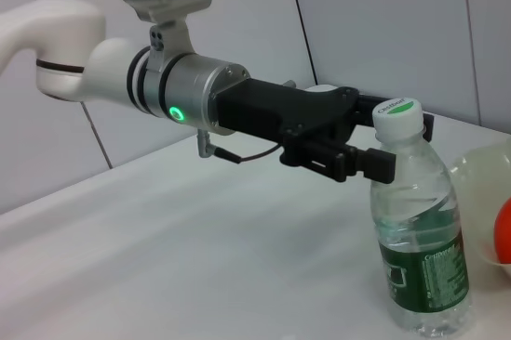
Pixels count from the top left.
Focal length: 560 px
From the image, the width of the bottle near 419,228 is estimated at 5.7cm.
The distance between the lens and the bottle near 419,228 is 37.3cm.
